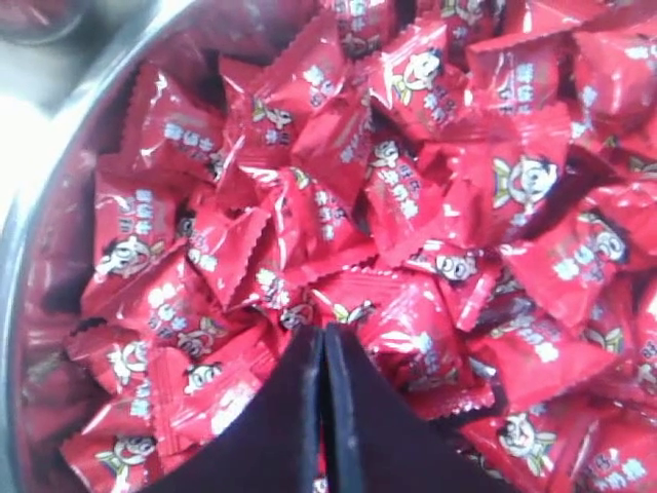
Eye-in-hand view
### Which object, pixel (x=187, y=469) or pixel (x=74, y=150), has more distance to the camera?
Looks like pixel (x=74, y=150).

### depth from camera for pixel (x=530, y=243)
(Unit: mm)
It's 120 mm away.

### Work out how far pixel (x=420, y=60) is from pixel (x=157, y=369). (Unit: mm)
Around 111 mm, point to point.

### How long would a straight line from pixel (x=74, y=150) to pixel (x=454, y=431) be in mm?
~119 mm

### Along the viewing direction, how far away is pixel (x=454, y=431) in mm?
I'd estimate 125 mm.

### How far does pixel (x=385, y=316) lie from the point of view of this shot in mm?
About 128 mm.

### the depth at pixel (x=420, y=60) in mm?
Estimated at 139 mm.

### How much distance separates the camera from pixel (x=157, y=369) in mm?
Its depth is about 139 mm.

